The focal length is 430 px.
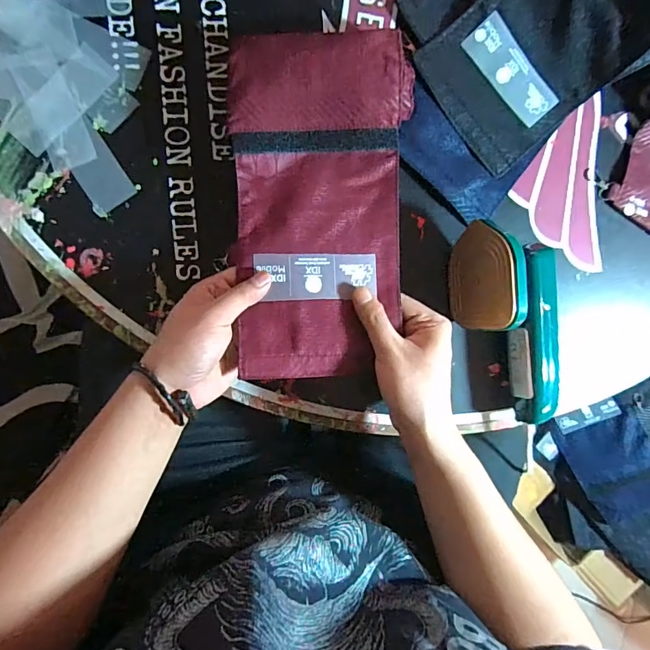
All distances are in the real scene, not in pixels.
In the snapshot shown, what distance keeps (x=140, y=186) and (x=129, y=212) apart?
0.025m

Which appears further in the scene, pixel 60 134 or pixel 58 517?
pixel 60 134

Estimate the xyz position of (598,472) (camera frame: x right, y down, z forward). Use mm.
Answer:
(489, 264, 764)

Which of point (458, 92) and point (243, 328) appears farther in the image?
point (458, 92)

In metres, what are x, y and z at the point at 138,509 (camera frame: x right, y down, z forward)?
(-0.142, 0.140, 0.324)

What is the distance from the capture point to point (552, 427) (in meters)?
0.799

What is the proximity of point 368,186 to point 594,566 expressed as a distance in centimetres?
87.9

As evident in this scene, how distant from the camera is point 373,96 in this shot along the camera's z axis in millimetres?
353

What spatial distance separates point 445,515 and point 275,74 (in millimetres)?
383

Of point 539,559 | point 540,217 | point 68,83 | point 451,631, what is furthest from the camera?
point 540,217

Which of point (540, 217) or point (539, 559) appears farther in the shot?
point (540, 217)

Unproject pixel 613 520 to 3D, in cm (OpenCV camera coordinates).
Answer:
(52.9, 35.9, 78.4)

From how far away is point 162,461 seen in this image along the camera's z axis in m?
0.336

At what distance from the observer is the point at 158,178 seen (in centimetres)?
39.0

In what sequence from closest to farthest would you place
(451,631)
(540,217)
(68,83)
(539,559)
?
(451,631) → (539,559) → (68,83) → (540,217)

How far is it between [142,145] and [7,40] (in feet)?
0.460

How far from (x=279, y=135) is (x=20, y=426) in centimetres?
68.2

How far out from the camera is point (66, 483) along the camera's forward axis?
298 mm

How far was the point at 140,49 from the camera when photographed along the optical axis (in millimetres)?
384

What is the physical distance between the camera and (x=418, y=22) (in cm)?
40.4

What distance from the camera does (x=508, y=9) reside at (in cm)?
39.9

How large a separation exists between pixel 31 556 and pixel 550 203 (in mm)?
523

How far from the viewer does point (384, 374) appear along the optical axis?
348 mm
